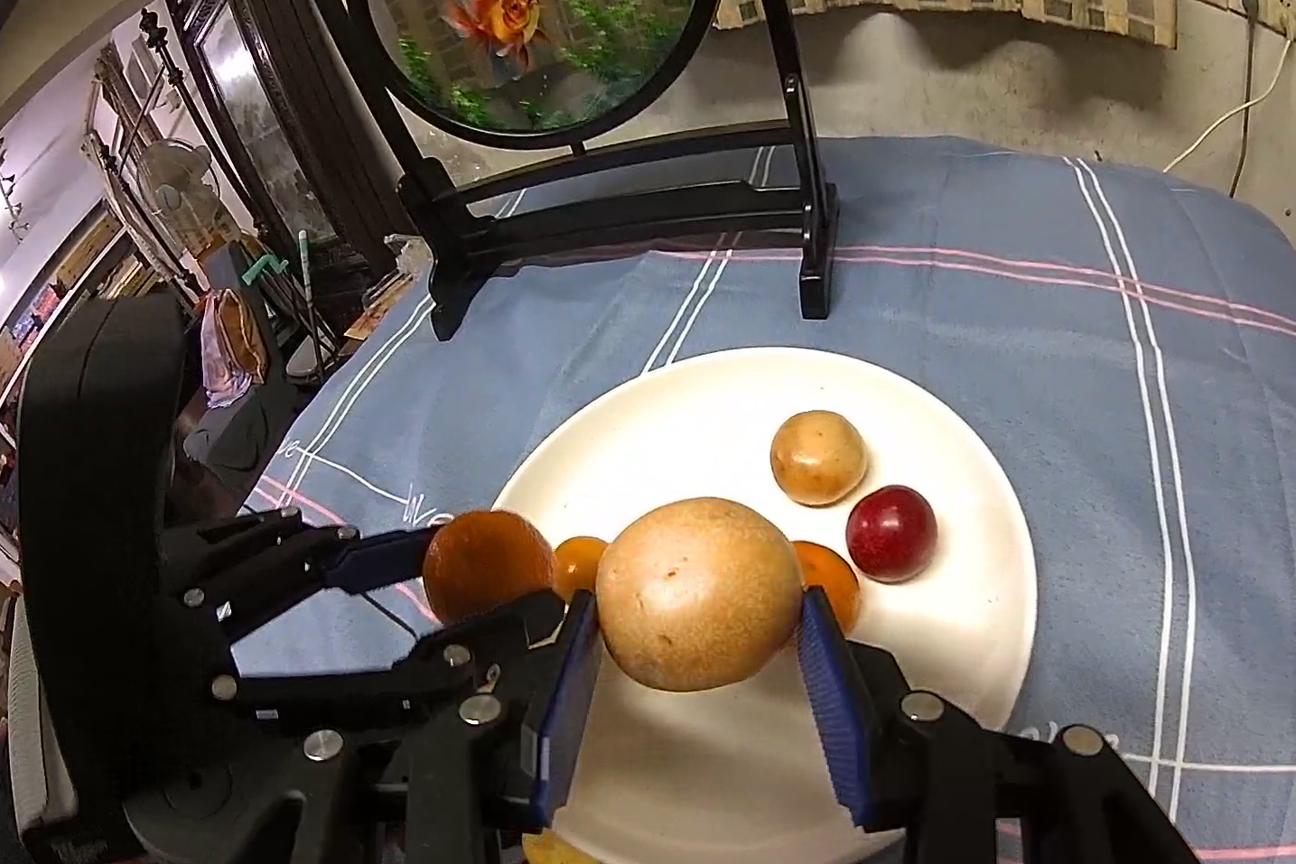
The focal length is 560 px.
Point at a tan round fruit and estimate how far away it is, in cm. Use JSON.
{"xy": [698, 588], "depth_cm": 10.6}
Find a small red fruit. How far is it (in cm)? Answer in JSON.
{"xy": [893, 522], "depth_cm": 20.8}
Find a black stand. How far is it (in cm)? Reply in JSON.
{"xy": [472, 246], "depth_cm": 47.4}
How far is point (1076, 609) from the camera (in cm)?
19.4
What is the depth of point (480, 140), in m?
0.364
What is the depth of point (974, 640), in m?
0.193
